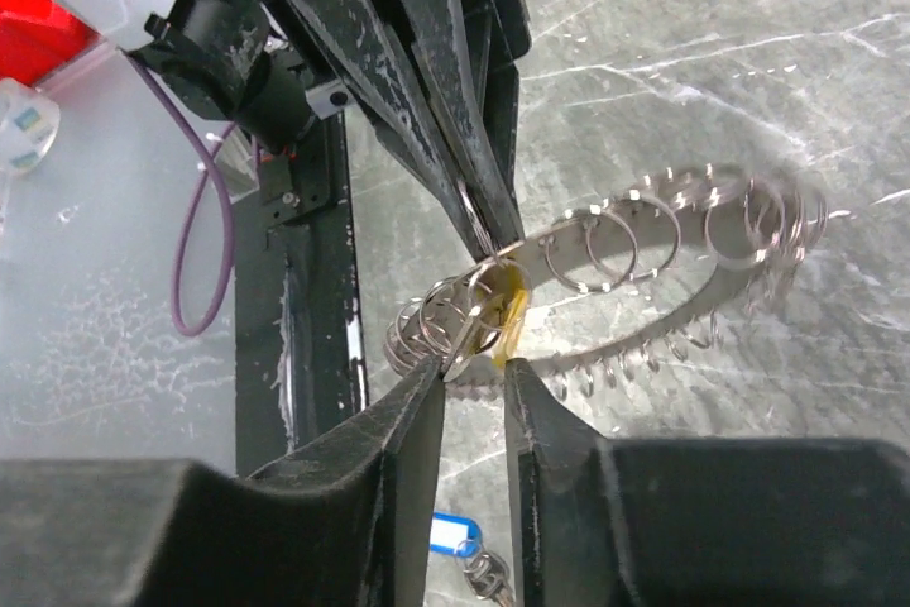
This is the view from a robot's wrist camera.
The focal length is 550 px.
Along the camera's depth axis, is the yellow-tagged key at (521, 296) closer or farther than the blue-tagged key at (454, 530)?
[a] closer
[b] farther
a
Looking at the frame, which way is the yellow-tagged key at (521, 296) from the blue-tagged key at (454, 530), up or down?
[a] up
[b] down
a
which direction should the gripper slide sideways so it gets closer to the yellow-tagged key at (521, 296)?
[a] right
[b] left
a
Would moving the gripper left take it toward the blue-tagged key at (454, 530)?
[a] Yes
[b] No
a
